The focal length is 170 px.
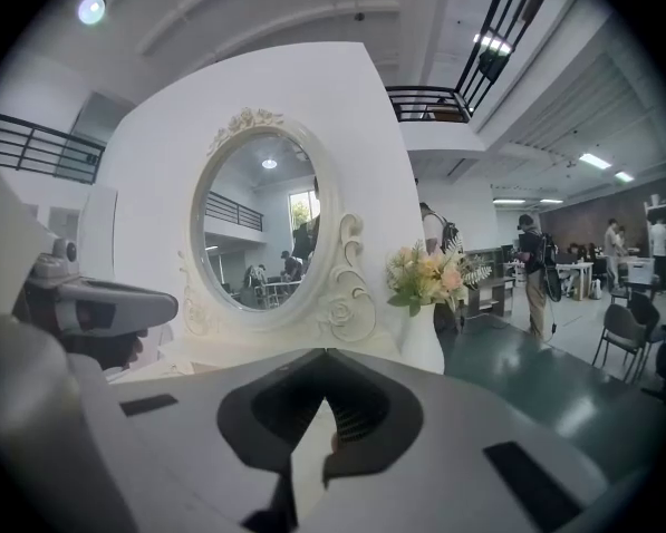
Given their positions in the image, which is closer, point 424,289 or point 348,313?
point 424,289

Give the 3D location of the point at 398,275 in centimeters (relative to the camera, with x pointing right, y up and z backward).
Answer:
(12.9, -1.9, -31.8)

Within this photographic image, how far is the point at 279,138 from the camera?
42.0 cm

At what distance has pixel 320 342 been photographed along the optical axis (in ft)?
1.336

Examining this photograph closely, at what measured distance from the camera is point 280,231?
44.6cm

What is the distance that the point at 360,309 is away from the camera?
1.262 ft

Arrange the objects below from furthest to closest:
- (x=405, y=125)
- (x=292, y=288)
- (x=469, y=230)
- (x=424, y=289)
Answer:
(x=469, y=230)
(x=405, y=125)
(x=292, y=288)
(x=424, y=289)

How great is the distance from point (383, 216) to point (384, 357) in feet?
1.076

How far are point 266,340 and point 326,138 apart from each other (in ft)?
1.932

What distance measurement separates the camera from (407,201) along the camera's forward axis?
400mm

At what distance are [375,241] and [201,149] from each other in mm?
692

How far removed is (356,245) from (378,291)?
12.2 centimetres

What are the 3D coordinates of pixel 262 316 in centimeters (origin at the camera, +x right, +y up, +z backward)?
(-18.8, -13.4, -42.3)

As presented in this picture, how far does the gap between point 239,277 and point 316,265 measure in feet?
0.865

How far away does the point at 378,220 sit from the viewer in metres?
0.400

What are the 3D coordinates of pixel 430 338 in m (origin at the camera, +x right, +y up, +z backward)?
(0.200, -0.148, -0.305)

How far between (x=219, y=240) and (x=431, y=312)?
0.627 meters

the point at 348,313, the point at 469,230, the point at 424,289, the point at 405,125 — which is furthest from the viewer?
the point at 469,230

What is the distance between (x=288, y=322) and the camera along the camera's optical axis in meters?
0.410

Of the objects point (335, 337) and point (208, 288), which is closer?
point (335, 337)

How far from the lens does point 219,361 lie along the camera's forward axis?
35.5 centimetres

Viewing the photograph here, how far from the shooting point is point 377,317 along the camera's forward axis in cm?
38.5

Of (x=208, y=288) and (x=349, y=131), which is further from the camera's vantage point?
(x=208, y=288)
